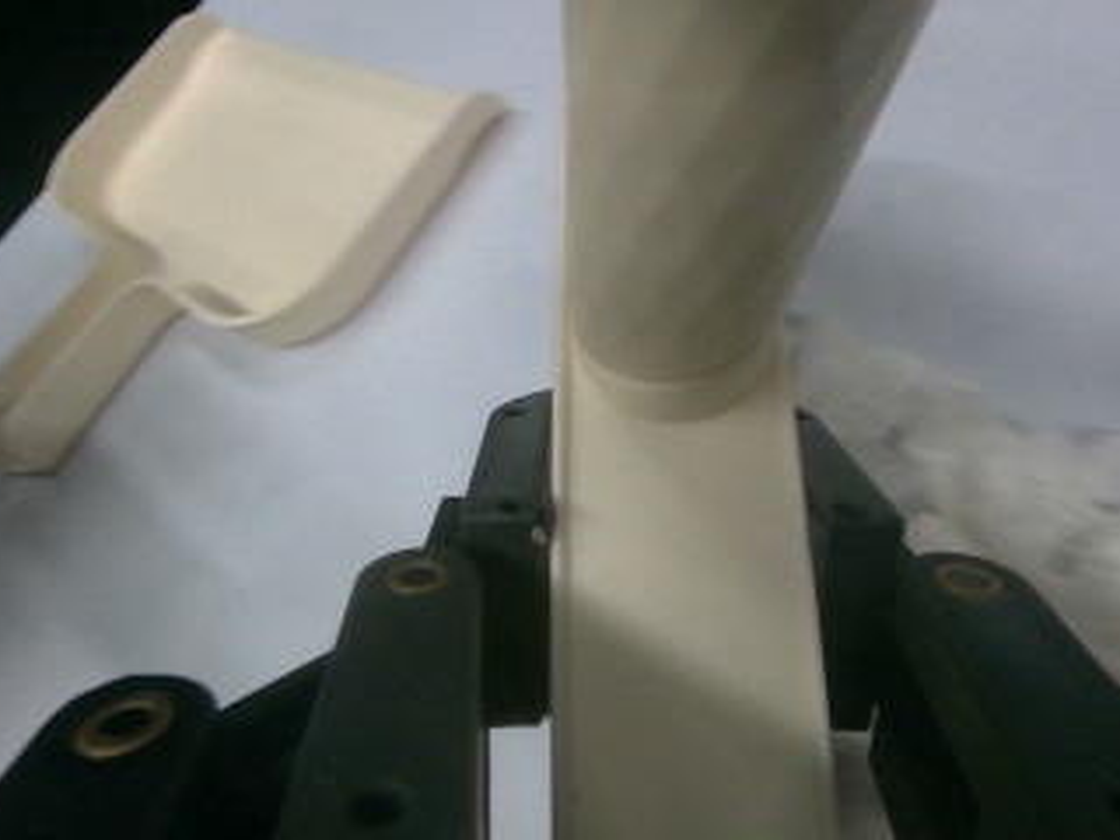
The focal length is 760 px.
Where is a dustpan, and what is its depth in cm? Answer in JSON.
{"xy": [257, 166], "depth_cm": 27.3}
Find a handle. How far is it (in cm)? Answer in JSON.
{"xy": [15, 428], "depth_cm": 23.6}
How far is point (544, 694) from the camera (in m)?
0.080
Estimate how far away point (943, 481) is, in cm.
14.3
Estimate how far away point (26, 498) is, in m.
0.248
